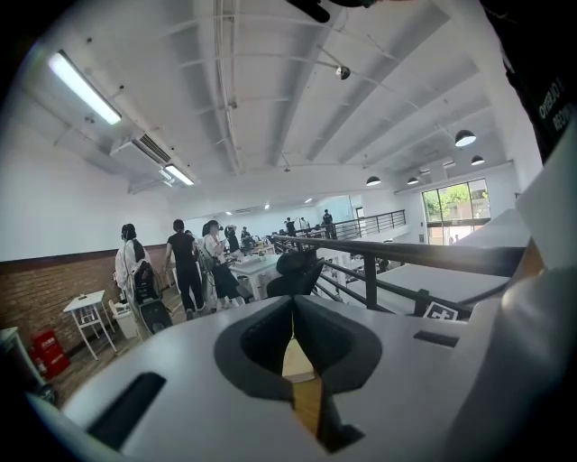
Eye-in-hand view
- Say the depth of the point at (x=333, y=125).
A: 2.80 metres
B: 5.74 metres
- A
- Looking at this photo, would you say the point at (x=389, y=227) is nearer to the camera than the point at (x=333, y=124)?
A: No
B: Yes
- A
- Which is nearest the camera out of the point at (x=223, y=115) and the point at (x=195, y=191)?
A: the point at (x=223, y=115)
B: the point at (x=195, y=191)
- A
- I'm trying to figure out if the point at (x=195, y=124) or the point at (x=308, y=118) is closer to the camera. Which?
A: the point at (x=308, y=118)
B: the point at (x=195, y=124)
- B
